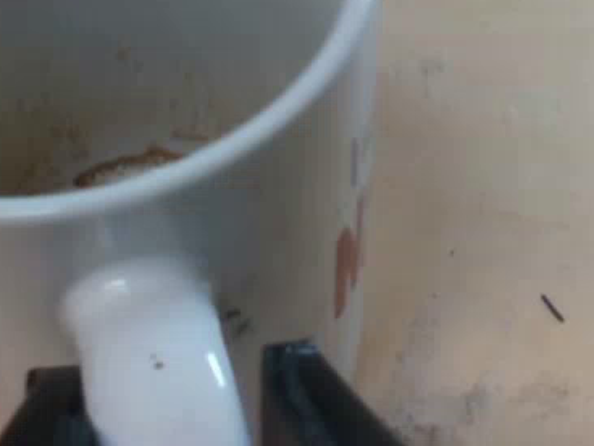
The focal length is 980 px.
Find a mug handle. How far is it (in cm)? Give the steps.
Location: (162, 398)
Opposite edges: (99, 440), (241, 408)
Apparent span = √((241 - 99)² + (440 - 408)²) = 146 px
Actual span ≈ 1.5 cm
Distance from the camera = focal length · actual span / apparent span = 980 · 1.5 / 146 = 10.1 cm
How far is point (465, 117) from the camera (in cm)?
23.1
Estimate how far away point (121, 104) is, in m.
0.198
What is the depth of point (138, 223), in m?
0.112
